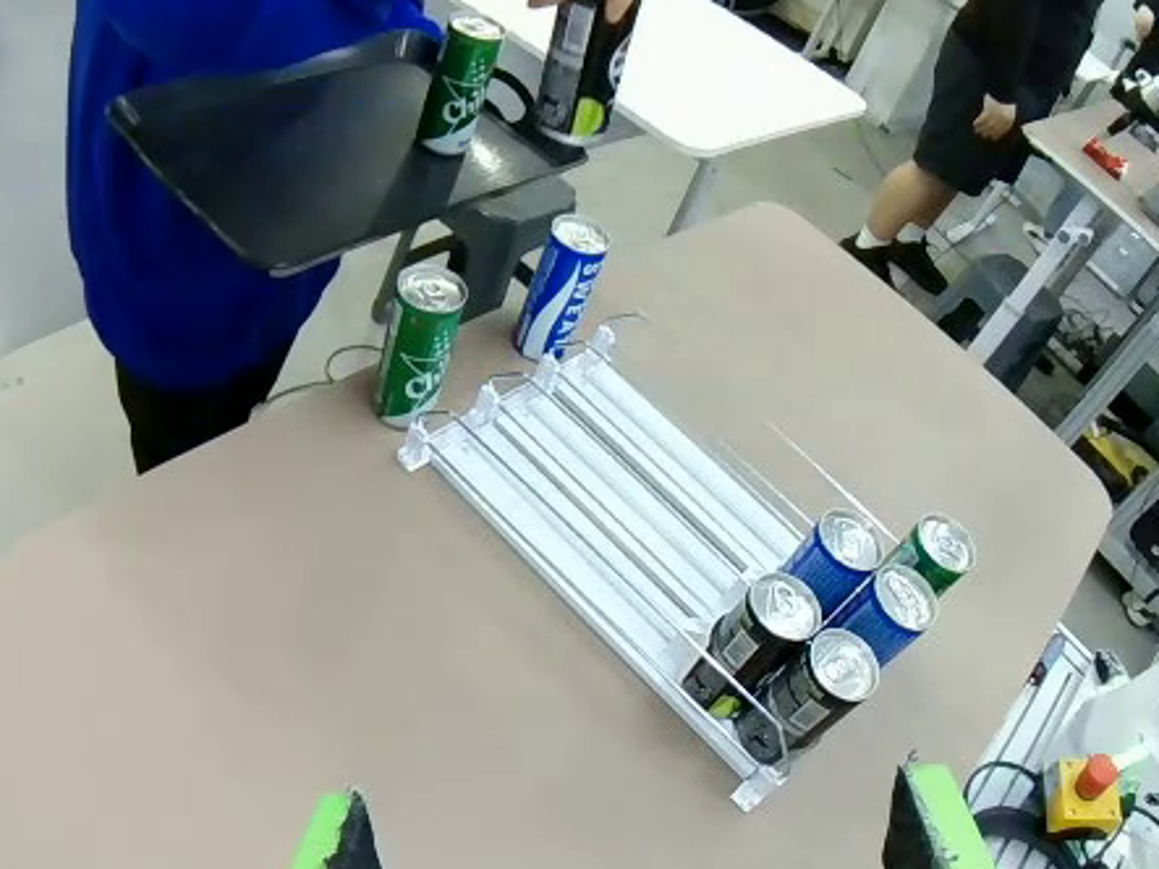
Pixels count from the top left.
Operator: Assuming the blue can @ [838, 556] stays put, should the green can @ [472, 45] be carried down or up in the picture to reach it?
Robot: down
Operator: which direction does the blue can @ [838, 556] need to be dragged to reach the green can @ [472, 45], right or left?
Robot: left
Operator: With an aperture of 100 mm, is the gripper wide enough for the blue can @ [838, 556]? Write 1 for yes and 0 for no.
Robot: 1
